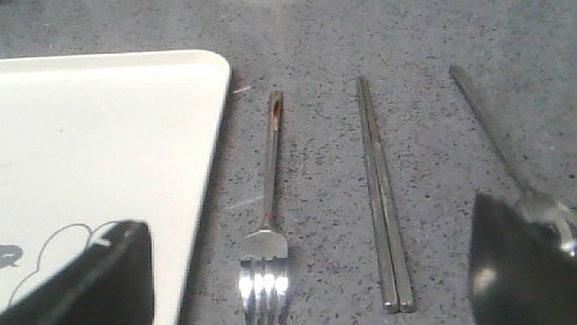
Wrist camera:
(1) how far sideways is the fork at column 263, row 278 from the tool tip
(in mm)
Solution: 24 millimeters to the left.
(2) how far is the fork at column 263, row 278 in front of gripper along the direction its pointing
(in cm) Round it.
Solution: 14 centimeters.
